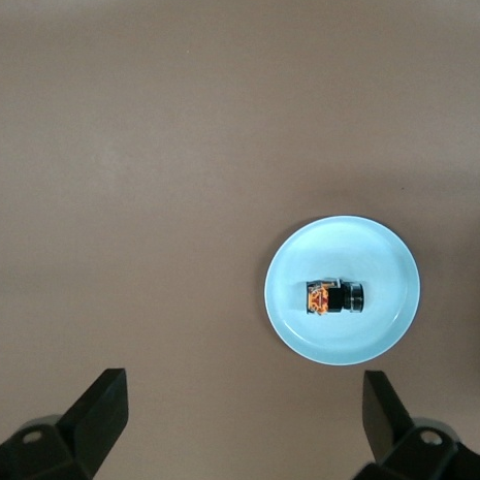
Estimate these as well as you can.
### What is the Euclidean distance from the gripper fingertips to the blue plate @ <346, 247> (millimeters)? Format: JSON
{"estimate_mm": 339}

